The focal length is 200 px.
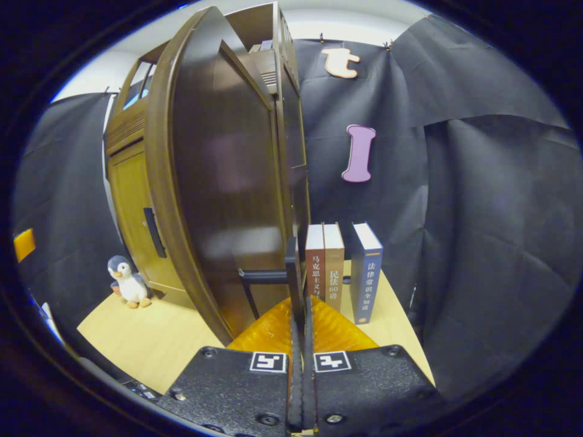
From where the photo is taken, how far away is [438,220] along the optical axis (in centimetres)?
71.2

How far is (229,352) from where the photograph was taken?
0.204ft

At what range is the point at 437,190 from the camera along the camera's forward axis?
70.2 cm

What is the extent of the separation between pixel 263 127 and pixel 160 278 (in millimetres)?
580

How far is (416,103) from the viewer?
63.1 cm

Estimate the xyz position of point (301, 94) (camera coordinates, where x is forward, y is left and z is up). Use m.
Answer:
(0.761, -0.040, 0.682)

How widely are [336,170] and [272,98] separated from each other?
0.643 m

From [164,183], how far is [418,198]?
1.063 meters

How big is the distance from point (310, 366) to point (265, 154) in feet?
0.919

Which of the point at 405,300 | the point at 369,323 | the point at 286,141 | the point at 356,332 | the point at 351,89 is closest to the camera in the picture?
the point at 356,332

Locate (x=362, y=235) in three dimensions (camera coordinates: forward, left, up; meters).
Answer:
(0.434, -0.167, -0.044)

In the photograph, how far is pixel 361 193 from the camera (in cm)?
89.8

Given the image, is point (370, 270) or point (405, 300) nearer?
point (370, 270)

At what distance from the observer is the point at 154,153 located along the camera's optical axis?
77 mm

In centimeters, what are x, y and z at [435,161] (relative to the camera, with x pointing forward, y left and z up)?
(67.4, -65.9, 30.8)

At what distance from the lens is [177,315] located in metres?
0.502

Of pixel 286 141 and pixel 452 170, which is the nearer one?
pixel 286 141

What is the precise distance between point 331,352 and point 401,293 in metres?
1.254

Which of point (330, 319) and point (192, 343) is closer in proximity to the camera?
point (330, 319)

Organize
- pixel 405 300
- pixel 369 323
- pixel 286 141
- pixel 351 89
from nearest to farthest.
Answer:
1. pixel 286 141
2. pixel 369 323
3. pixel 351 89
4. pixel 405 300

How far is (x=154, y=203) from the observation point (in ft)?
0.281

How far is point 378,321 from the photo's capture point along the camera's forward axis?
43.5 cm

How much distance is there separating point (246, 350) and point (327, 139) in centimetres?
92.6
